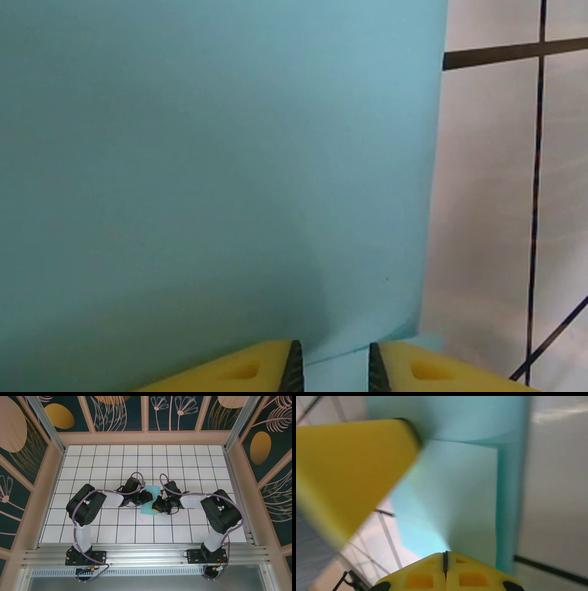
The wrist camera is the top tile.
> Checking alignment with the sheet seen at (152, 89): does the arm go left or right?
left
